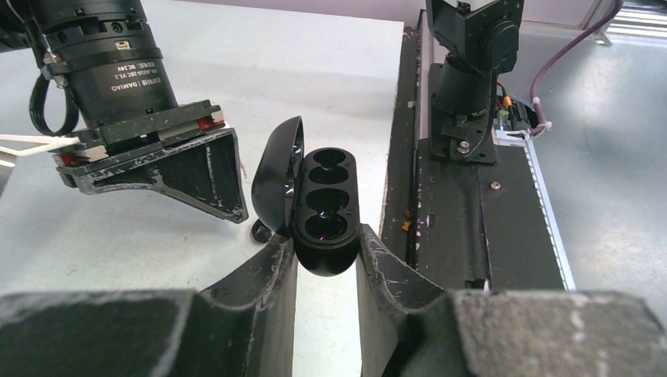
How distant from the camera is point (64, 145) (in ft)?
0.608

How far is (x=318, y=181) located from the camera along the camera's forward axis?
0.486 feet

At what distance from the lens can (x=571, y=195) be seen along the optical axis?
0.338 m

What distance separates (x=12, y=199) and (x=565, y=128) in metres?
0.606

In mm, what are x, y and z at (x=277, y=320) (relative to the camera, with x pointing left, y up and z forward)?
(14, -31, 79)

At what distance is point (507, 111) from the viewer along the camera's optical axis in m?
0.426

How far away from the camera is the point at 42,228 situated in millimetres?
301

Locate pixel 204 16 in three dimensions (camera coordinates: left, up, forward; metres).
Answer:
(0.239, 0.315, 0.609)

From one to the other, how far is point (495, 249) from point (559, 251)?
57 millimetres

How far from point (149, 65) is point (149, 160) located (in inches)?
2.37

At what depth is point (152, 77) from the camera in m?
0.212

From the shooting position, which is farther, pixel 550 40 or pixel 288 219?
pixel 550 40

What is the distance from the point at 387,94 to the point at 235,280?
16.24 inches

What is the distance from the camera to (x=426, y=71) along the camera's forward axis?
1.627 feet

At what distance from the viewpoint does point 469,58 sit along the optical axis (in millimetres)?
325

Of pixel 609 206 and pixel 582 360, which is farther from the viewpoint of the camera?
pixel 609 206

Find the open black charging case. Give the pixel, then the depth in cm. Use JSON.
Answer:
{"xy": [325, 196], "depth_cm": 13.6}

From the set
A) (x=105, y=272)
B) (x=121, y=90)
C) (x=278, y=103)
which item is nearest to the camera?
(x=121, y=90)
